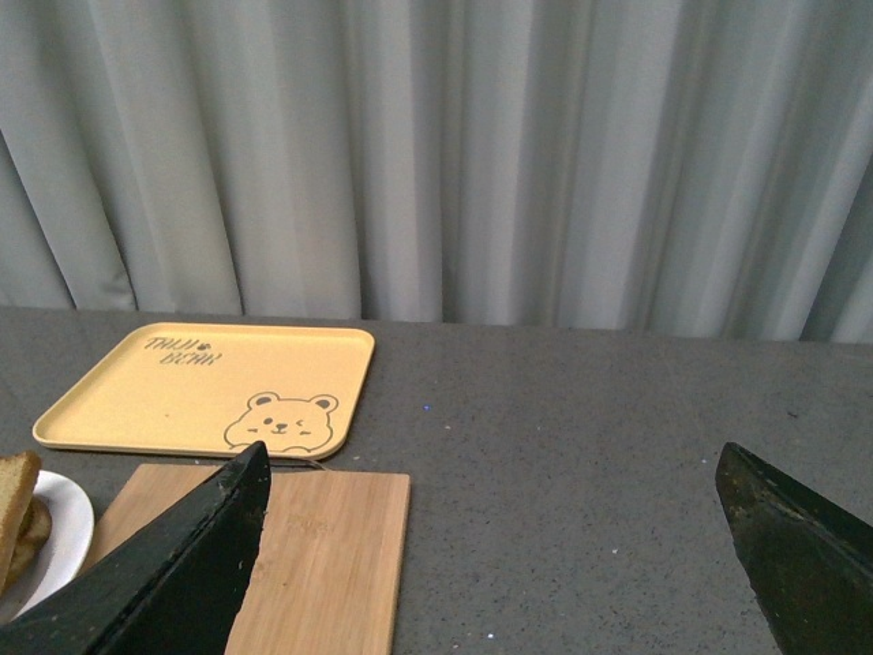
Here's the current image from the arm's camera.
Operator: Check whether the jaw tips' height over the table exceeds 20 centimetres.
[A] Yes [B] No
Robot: [A] Yes
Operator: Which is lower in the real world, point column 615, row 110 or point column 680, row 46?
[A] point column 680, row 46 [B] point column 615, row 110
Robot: [B] point column 615, row 110
